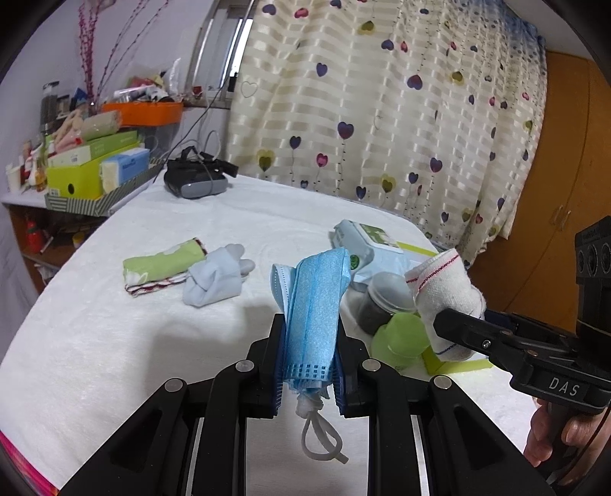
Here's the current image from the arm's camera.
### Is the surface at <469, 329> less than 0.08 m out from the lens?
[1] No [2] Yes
[1] No

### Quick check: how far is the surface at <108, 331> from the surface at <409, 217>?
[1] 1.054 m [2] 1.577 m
[1] 1.054 m

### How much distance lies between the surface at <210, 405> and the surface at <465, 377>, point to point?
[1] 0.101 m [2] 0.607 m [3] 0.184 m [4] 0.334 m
[4] 0.334 m

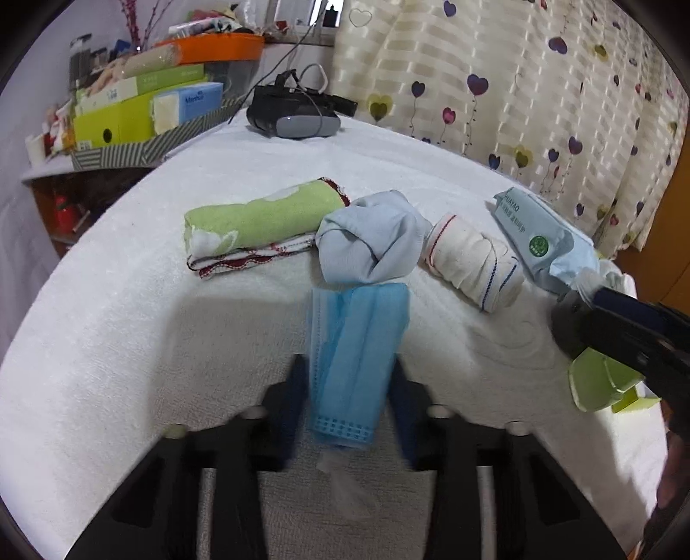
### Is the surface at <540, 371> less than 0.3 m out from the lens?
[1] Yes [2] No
[1] Yes

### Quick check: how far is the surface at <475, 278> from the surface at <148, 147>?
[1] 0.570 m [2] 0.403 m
[2] 0.403 m

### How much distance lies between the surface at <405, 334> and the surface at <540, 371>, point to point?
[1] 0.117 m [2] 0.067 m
[1] 0.117 m

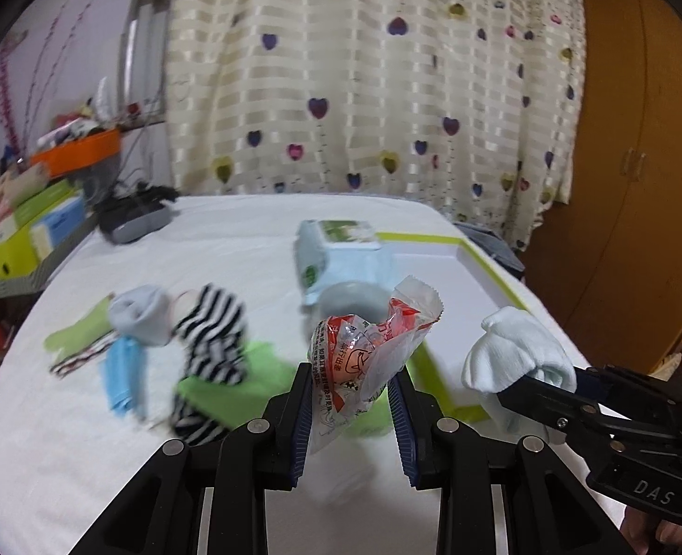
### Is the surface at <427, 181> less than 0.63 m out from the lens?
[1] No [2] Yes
[1] No

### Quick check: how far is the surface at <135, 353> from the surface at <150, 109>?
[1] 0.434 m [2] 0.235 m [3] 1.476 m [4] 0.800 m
[4] 0.800 m

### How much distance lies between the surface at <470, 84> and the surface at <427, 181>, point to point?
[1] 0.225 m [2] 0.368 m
[2] 0.368 m

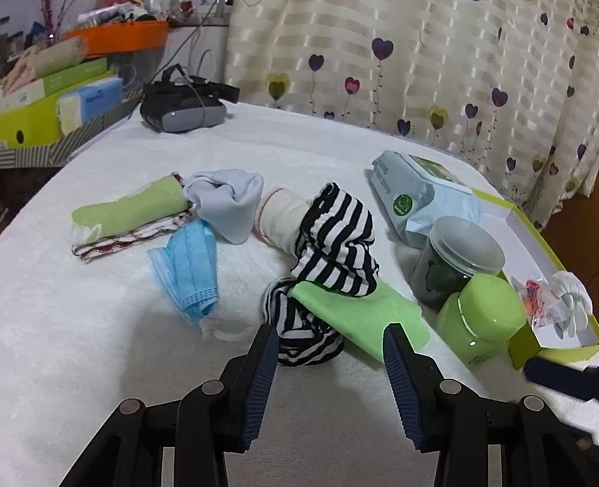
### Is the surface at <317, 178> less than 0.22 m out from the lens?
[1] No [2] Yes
[1] No

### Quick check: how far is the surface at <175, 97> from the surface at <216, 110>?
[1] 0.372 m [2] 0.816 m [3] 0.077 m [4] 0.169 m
[3] 0.077 m

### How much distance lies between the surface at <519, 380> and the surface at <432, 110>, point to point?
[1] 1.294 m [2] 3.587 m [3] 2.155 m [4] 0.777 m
[4] 0.777 m

